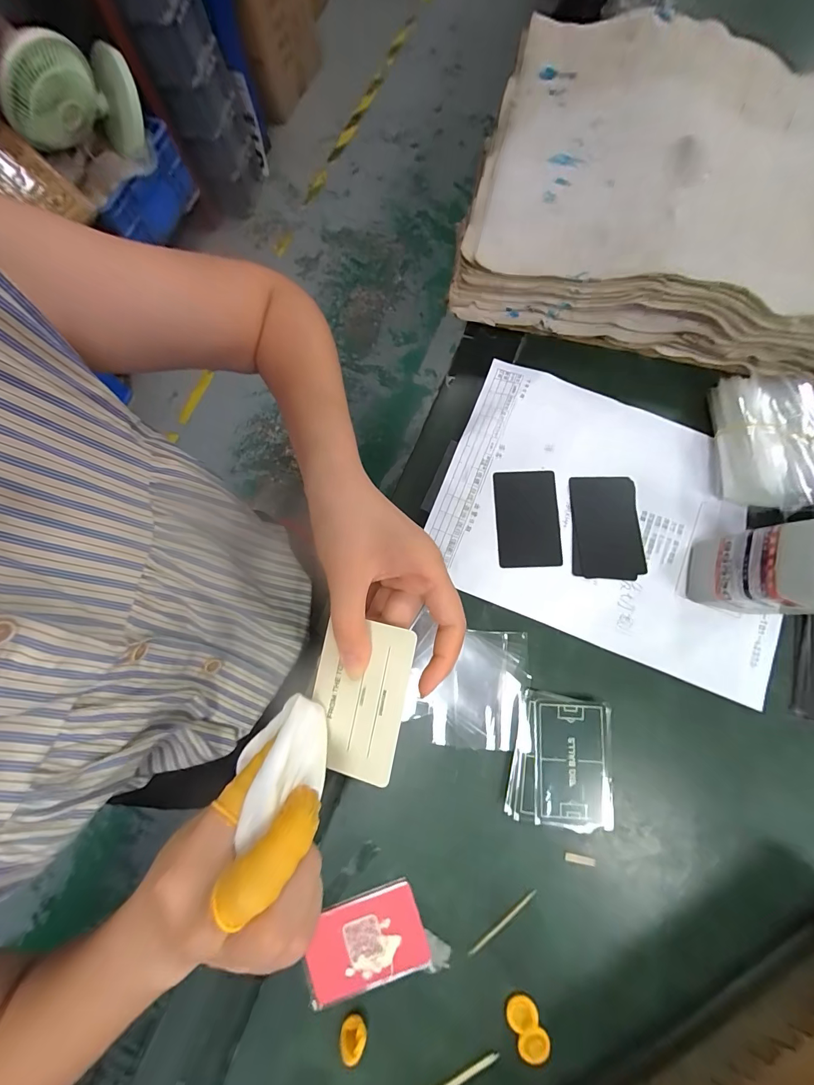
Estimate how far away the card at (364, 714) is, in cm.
21.8
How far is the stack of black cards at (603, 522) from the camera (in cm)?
33.3
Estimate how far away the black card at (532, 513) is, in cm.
33.4
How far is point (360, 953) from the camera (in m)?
0.279
